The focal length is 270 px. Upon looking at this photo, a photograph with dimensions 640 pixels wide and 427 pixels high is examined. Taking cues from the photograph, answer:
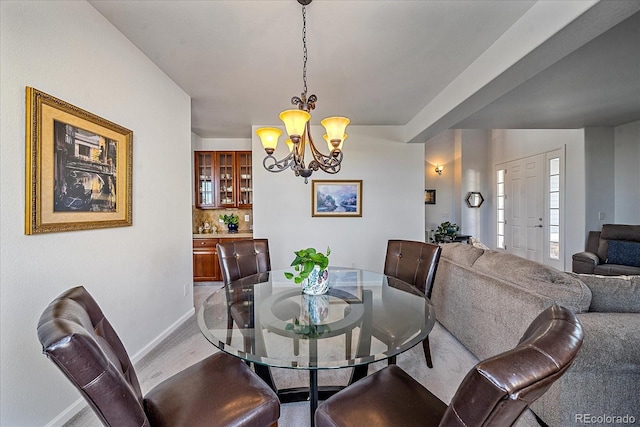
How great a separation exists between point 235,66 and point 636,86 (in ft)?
14.0

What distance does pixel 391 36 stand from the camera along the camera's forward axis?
2.01m

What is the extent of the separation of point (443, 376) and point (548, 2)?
8.18 ft

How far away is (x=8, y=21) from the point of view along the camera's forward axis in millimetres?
1306

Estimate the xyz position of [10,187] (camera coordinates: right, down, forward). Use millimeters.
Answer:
(-1494, -126, 1317)

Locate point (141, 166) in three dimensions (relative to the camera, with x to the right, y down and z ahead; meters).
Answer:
(-1.50, -0.39, 2.29)

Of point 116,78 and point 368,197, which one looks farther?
point 368,197

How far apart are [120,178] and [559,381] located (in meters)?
2.99

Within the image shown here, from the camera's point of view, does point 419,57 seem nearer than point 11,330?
No

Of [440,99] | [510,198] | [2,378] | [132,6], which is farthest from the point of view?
[510,198]

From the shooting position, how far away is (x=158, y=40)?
2.07 meters

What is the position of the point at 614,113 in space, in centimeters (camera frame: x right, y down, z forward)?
(418, -142, 387)

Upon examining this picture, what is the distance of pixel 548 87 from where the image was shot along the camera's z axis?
9.65 ft

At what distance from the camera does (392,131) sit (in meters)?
4.28

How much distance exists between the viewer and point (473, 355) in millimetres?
2260

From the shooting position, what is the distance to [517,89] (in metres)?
2.96

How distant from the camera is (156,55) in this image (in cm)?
228

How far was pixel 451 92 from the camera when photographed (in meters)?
2.76

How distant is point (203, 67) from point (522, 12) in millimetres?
2446

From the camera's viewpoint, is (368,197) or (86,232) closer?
(86,232)

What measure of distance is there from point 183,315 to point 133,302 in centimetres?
89

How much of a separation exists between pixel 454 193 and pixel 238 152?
5123 mm

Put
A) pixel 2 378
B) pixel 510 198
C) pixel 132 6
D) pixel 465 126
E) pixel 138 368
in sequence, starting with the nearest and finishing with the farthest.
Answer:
pixel 2 378
pixel 132 6
pixel 138 368
pixel 465 126
pixel 510 198
